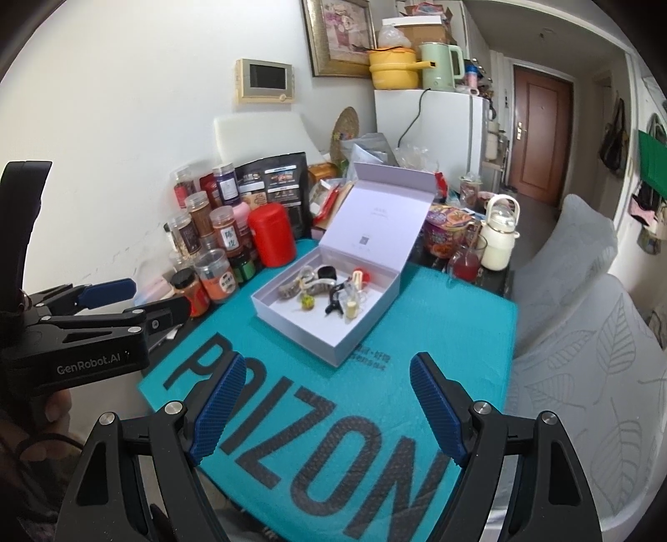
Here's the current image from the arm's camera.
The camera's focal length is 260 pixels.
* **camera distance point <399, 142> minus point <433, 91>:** 0.254 metres
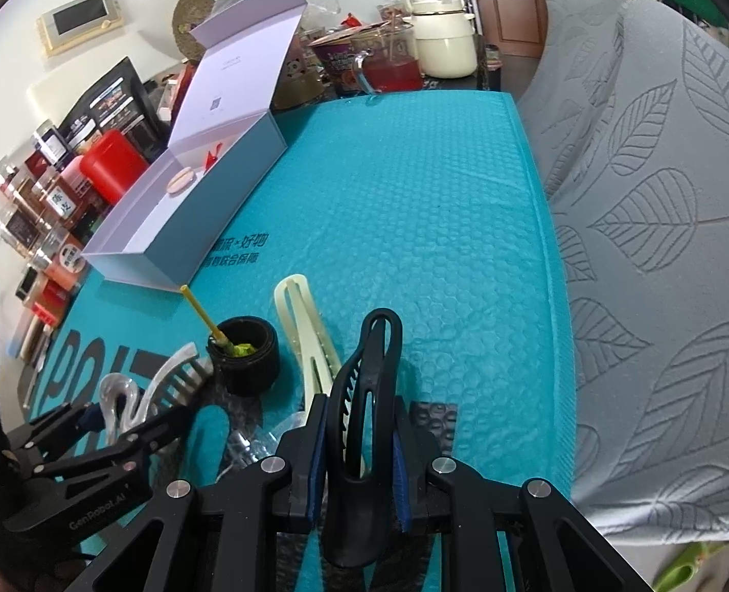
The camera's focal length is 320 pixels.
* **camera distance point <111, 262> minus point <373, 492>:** 0.178 metres
